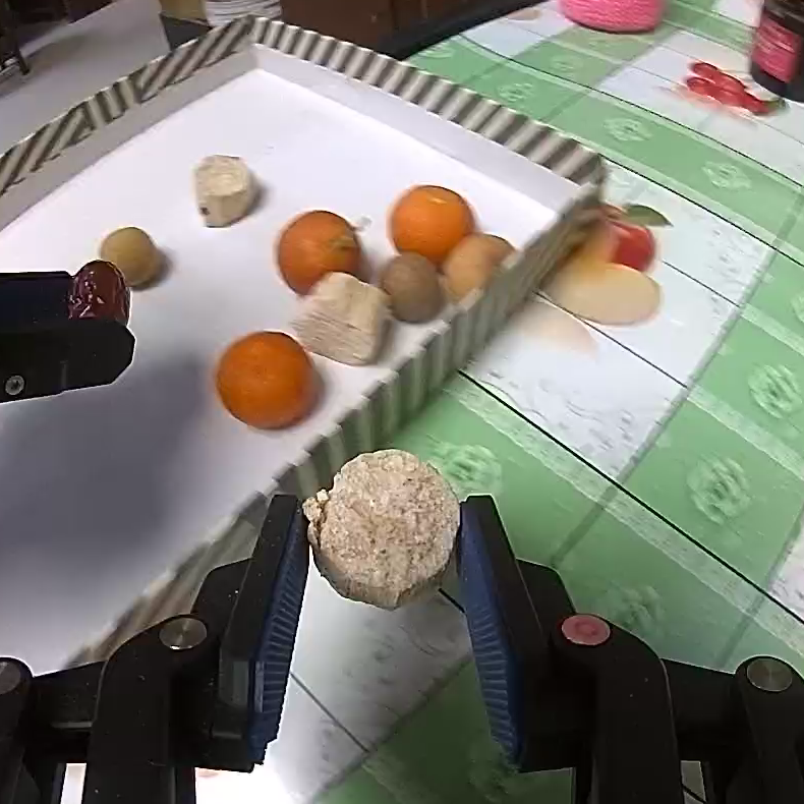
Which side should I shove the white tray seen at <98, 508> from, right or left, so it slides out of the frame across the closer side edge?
right
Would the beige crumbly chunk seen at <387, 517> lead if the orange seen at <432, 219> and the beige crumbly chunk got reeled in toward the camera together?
yes
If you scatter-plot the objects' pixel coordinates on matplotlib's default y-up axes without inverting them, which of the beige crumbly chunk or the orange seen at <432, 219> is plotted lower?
the orange
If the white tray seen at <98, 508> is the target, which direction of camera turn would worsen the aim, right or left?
right
